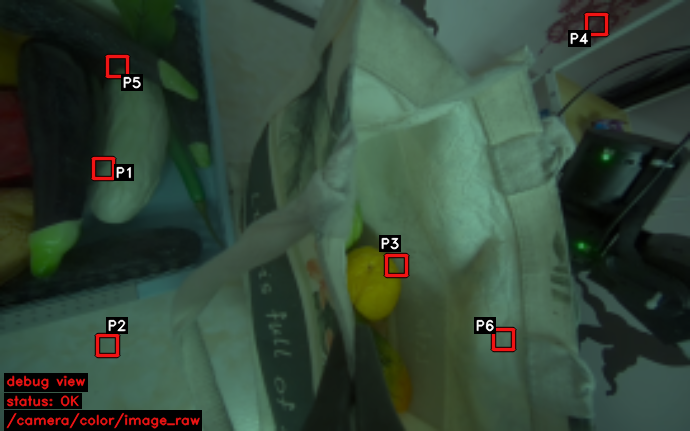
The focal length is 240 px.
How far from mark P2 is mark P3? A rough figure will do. 0.28 meters
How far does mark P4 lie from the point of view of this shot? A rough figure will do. 0.44 meters
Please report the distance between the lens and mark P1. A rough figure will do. 0.20 meters
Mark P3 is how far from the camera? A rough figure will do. 0.26 meters
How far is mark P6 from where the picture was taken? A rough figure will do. 0.20 meters
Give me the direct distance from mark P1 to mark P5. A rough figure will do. 0.09 meters
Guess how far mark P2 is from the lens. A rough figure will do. 0.22 meters
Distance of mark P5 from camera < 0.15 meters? No
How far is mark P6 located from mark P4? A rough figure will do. 0.58 meters
